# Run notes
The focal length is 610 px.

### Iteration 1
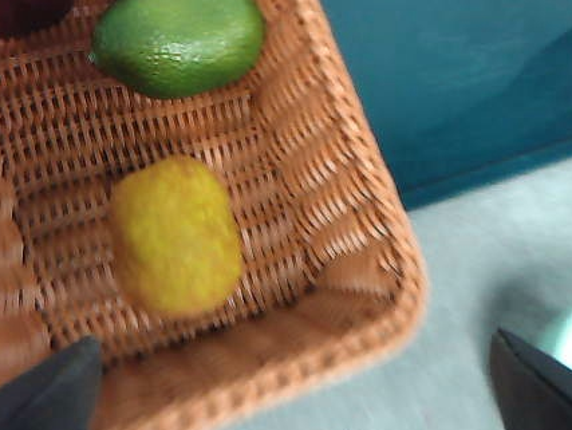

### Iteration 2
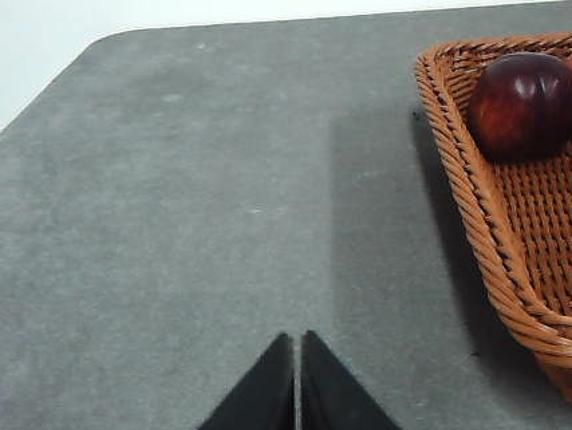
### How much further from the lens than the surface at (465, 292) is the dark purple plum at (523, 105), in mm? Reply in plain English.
Behind the surface at (465, 292), at a greater camera distance, sits the dark purple plum at (523, 105), by 46 millimeters.

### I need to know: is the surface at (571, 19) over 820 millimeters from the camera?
no

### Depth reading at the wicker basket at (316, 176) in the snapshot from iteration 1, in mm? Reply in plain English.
Measured from the camera, the wicker basket at (316, 176) in the snapshot from iteration 1 is 302 millimeters away.

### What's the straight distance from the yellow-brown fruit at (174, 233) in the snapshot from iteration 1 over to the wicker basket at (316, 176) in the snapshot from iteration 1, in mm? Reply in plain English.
Measured in 3D, the distance from the yellow-brown fruit at (174, 233) in the snapshot from iteration 1 to the wicker basket at (316, 176) in the snapshot from iteration 1 is 84 millimeters.

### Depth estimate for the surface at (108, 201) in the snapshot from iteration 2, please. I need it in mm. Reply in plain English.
The camera is separated from the surface at (108, 201) in the snapshot from iteration 2 by 396 millimeters.

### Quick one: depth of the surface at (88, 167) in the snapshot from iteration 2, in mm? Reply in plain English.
From the lens, the surface at (88, 167) in the snapshot from iteration 2 is about 440 millimeters away.

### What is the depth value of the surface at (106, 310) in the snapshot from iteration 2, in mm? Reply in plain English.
The z-distance from the camera to the surface at (106, 310) in the snapshot from iteration 2 is 310 millimeters.

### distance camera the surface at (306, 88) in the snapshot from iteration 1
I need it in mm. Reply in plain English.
The camera depth at the surface at (306, 88) in the snapshot from iteration 1 is 300 millimeters.

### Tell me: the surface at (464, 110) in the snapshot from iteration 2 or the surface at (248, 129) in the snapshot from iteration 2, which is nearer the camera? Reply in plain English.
Looking at the surface at (464, 110) in the snapshot from iteration 2 and the surface at (248, 129) in the snapshot from iteration 2, what sits nearer the lens is the surface at (464, 110) in the snapshot from iteration 2.

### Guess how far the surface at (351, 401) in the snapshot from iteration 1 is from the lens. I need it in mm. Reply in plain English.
The image puts the surface at (351, 401) in the snapshot from iteration 1 at a depth of 313 millimeters.

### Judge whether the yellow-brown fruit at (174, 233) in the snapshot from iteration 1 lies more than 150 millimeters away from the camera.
yes

